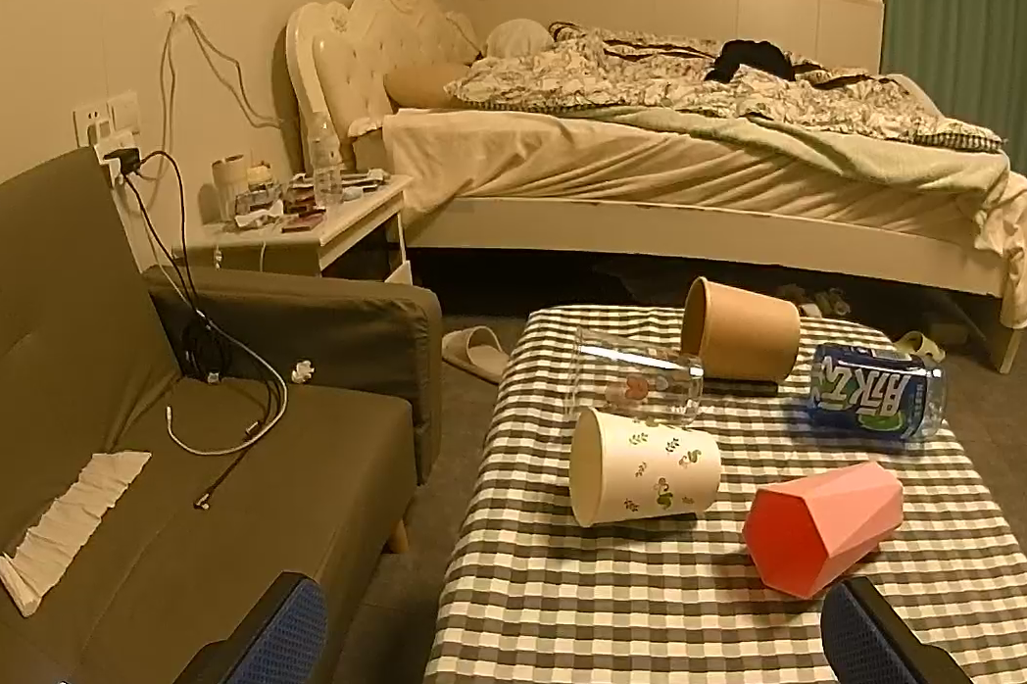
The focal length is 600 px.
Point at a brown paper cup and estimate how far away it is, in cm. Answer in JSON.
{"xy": [739, 332], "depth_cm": 47.3}
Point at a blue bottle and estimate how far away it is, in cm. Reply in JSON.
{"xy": [875, 394], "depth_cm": 42.5}
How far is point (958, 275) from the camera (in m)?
1.411
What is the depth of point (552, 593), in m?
0.335
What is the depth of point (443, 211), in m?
1.499
